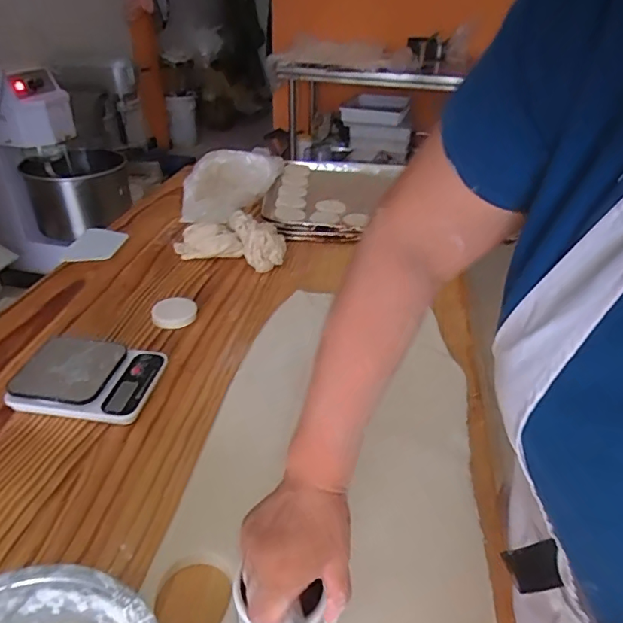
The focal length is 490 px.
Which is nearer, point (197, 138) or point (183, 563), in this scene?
point (183, 563)

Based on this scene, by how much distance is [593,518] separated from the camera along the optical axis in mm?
231

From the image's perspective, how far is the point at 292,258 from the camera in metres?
0.91

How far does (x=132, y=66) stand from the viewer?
1.25m

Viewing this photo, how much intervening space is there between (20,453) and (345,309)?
1.499ft

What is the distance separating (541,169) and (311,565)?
0.31 metres

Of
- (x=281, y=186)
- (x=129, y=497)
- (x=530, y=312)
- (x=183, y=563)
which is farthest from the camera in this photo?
(x=281, y=186)

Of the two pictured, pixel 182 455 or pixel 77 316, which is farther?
pixel 77 316

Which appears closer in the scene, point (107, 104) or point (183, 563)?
point (183, 563)

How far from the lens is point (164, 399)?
64.6 cm

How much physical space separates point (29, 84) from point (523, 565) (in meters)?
1.27

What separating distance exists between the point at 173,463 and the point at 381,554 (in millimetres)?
264

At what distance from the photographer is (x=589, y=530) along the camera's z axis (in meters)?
0.23

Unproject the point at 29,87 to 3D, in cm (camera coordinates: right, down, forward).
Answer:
(-62.7, -49.8, 109.8)

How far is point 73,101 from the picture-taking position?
46.78 inches

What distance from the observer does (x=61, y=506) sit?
0.53 m

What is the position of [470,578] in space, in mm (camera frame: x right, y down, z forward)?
(148, 248, 458)

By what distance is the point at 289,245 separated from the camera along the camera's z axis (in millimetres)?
925

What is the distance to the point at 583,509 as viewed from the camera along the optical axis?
0.24 metres

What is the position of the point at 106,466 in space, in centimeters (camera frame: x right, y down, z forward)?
(-23.8, 18.0, 57.2)

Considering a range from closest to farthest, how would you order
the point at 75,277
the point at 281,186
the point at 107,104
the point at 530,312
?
the point at 530,312, the point at 75,277, the point at 281,186, the point at 107,104

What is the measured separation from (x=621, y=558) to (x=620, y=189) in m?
0.16

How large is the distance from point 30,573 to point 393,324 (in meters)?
0.35
